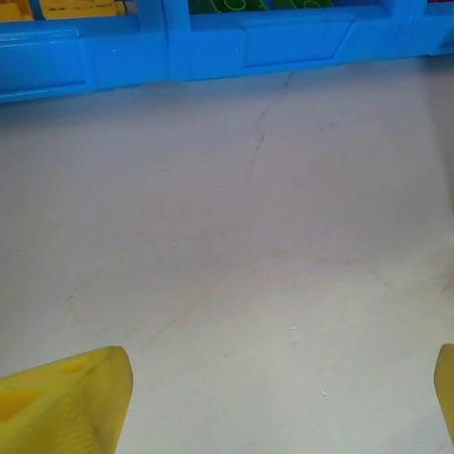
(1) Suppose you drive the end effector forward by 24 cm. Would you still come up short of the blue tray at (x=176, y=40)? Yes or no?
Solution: no
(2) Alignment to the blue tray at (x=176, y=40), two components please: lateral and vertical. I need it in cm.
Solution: left by 5.4 cm, up by 7.6 cm
